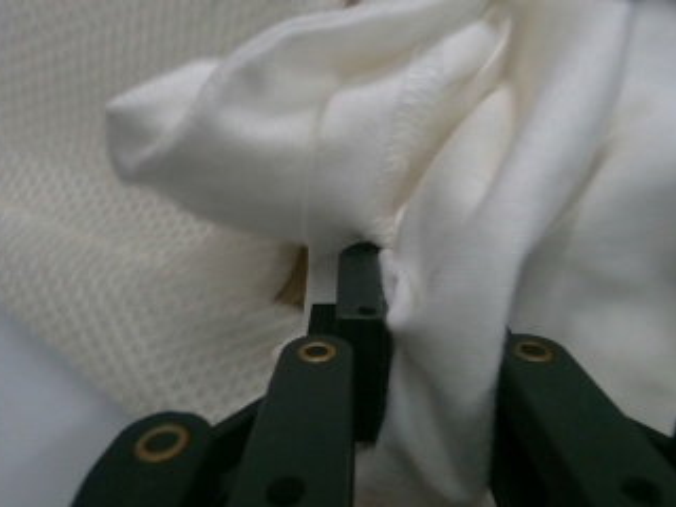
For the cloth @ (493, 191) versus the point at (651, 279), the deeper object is the point at (651, 279).
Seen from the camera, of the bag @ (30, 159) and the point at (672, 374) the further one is the bag @ (30, 159).
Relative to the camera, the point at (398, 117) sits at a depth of 9.3cm.
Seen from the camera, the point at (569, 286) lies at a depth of 10.3cm.
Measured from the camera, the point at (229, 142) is 9.2cm away.
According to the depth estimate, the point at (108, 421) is 11.7cm from the camera.
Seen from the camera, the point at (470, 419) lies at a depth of 7.3cm.
